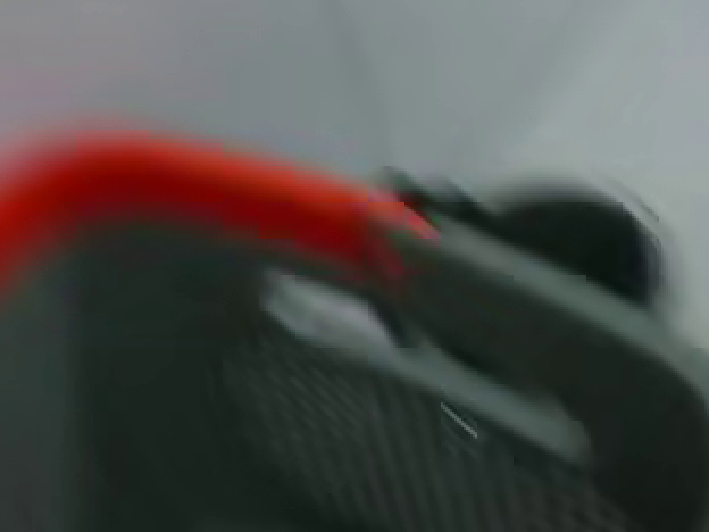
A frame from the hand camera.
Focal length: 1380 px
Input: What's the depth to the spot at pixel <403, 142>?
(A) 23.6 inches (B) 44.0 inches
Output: (A) 23.6 inches
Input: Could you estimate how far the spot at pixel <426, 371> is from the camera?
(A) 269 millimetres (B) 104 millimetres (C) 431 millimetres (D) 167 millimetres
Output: (C) 431 millimetres
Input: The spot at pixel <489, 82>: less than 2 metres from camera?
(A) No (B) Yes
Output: (B) Yes
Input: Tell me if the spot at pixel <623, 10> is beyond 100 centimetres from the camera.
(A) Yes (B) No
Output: (B) No
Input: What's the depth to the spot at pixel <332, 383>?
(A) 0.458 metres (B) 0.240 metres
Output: (A) 0.458 metres
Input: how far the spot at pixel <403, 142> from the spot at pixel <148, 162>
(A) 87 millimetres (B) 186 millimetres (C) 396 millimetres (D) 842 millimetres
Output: (B) 186 millimetres
